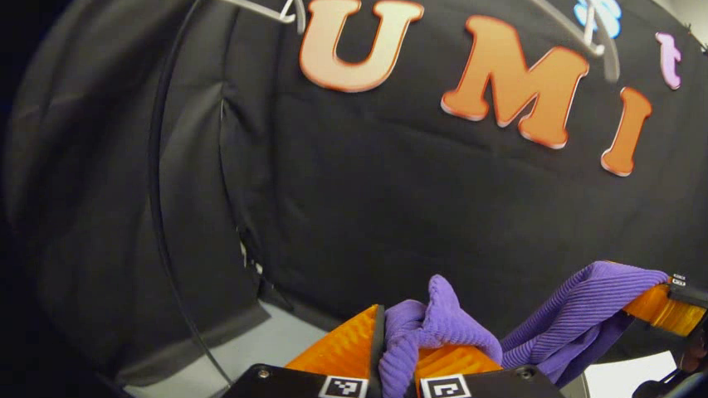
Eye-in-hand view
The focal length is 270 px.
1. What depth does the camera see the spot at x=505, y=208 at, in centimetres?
61.5
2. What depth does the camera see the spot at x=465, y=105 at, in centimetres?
55.4
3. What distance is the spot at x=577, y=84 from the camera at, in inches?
16.9
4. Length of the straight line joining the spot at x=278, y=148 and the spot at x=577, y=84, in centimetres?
89.0
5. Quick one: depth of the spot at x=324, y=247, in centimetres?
87.0
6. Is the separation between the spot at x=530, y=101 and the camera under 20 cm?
No
